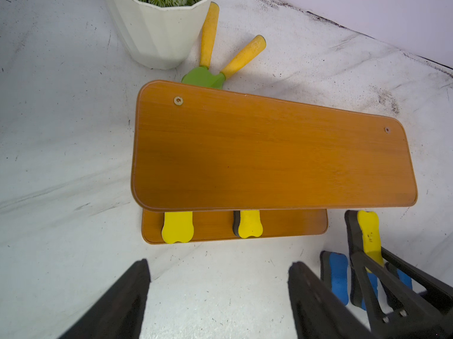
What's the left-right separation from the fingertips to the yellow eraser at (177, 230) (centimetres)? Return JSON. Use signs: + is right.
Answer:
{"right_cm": -5.5}
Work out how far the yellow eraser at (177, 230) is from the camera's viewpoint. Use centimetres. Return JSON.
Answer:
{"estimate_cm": 25.0}
